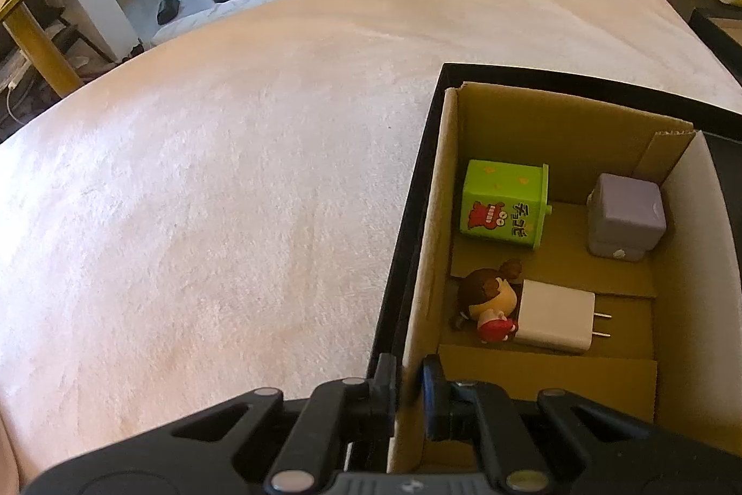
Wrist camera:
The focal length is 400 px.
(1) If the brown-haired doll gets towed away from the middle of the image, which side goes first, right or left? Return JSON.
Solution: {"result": "right"}
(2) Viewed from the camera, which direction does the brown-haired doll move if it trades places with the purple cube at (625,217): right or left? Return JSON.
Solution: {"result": "right"}
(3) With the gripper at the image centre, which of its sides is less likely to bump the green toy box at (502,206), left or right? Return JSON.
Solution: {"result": "left"}
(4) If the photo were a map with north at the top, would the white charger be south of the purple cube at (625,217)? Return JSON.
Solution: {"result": "yes"}
